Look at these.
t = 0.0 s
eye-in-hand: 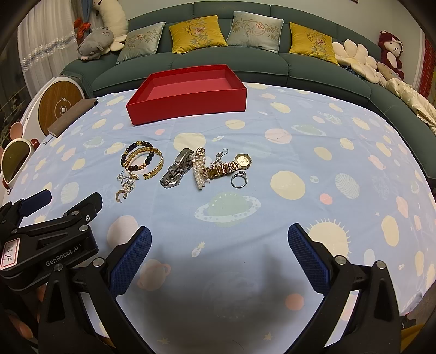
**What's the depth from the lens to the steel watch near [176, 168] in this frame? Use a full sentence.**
The estimated depth of the steel watch near [176, 168] from the camera is 21.1 centimeters.

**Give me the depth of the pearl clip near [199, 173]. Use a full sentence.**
Looking through the camera, the pearl clip near [199, 173] is about 20.5 centimeters away.

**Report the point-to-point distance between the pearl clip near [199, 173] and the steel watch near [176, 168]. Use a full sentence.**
The segment joining the pearl clip near [199, 173] and the steel watch near [176, 168] has a length of 3.2 centimeters.

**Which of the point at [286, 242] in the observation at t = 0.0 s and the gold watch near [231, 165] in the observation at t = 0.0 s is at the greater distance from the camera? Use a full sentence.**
Given the point at [286, 242] in the observation at t = 0.0 s and the gold watch near [231, 165] in the observation at t = 0.0 s, the farther one from the lens is the gold watch near [231, 165] in the observation at t = 0.0 s.

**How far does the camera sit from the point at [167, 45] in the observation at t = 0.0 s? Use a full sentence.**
From where the picture was taken, the point at [167, 45] in the observation at t = 0.0 s is about 104.7 centimeters away.

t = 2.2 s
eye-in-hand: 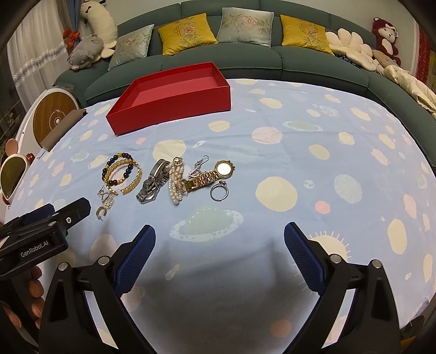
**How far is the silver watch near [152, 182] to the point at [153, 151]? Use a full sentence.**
From the silver watch near [152, 182] to the point at [153, 151] it is 7.5 centimeters.

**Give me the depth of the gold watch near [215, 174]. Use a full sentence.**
The gold watch near [215, 174] has a depth from the camera of 19.8 centimeters.

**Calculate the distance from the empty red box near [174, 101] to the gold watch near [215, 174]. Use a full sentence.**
The empty red box near [174, 101] and the gold watch near [215, 174] are 16.1 centimeters apart.

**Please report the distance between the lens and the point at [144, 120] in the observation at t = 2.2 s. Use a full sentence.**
The camera is separated from the point at [144, 120] in the observation at t = 2.2 s by 27.9 centimeters.

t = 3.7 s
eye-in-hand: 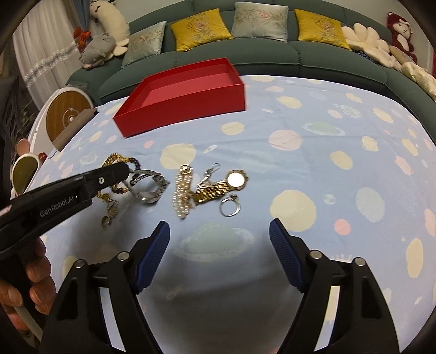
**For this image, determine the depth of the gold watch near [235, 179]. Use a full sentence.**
The range from the camera to the gold watch near [235, 179] is 18.0 centimeters.

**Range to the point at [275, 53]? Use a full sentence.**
The point at [275, 53] has a depth from the camera of 67.7 centimeters.

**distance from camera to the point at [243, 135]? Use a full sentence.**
The distance between the lens and the point at [243, 135] is 23.0 centimeters.

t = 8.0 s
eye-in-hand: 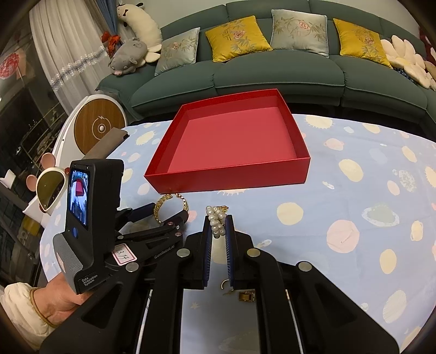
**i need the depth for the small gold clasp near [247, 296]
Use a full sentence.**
Seen from the camera, the small gold clasp near [247, 296] lies at a depth of 14.4 centimeters.

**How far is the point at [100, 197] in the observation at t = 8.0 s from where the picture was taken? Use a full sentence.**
Judging by eye, the point at [100, 197] in the observation at t = 8.0 s is 9.9 centimeters from the camera.

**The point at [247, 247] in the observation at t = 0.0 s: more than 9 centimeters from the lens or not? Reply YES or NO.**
YES

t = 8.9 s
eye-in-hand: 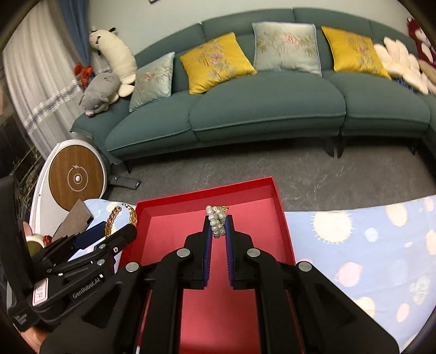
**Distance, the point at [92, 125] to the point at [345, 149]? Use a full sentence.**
Between the point at [92, 125] and the point at [345, 149], the distance is 164.8 centimeters.

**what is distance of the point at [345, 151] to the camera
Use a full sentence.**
The camera is separated from the point at [345, 151] by 73.9 centimeters.

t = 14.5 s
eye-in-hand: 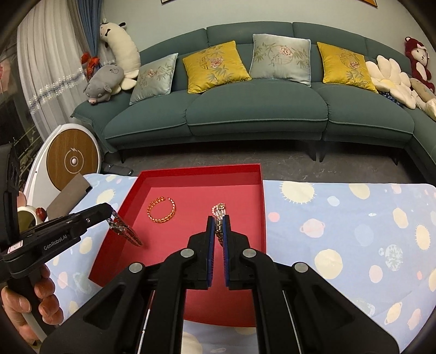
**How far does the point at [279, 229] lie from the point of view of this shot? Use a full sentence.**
Judging by eye, the point at [279, 229] is 23.1 centimeters from the camera.

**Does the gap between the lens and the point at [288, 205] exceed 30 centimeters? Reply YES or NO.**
NO

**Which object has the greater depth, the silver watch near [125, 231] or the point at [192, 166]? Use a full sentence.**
Of the silver watch near [125, 231] and the point at [192, 166], the one sitting further away is the point at [192, 166].

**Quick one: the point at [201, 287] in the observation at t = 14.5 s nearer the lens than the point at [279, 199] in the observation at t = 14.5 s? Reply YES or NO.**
YES

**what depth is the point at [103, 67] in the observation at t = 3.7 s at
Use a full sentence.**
Seen from the camera, the point at [103, 67] in the observation at t = 3.7 s lies at a depth of 92.7 centimeters.

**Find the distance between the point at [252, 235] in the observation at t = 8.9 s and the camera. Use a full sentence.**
The point at [252, 235] in the observation at t = 8.9 s sits 22.8 centimeters from the camera.

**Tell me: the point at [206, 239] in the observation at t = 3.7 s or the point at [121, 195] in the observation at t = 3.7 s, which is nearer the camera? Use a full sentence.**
Of the two, the point at [206, 239] in the observation at t = 3.7 s and the point at [121, 195] in the observation at t = 3.7 s, the one nearest the camera is the point at [206, 239] in the observation at t = 3.7 s.

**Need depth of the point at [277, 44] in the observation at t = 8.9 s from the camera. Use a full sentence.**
Judging by eye, the point at [277, 44] in the observation at t = 8.9 s is 70.0 centimeters from the camera.

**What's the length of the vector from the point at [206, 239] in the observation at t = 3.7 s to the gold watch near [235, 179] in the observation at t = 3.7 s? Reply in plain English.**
Straight-line distance, the point at [206, 239] in the observation at t = 3.7 s to the gold watch near [235, 179] in the observation at t = 3.7 s: 7.0 centimeters.

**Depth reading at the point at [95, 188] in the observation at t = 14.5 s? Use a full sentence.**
Measured from the camera, the point at [95, 188] in the observation at t = 14.5 s is 40.2 centimeters away.

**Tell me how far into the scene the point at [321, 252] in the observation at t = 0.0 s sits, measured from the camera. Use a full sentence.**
The point at [321, 252] in the observation at t = 0.0 s is at a depth of 7.0 centimeters.

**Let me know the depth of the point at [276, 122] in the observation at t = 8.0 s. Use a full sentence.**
The point at [276, 122] in the observation at t = 8.0 s is at a depth of 32.4 centimeters.

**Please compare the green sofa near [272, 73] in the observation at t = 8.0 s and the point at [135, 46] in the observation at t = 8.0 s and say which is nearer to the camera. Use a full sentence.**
Of the green sofa near [272, 73] in the observation at t = 8.0 s and the point at [135, 46] in the observation at t = 8.0 s, nearest the camera position is the green sofa near [272, 73] in the observation at t = 8.0 s.

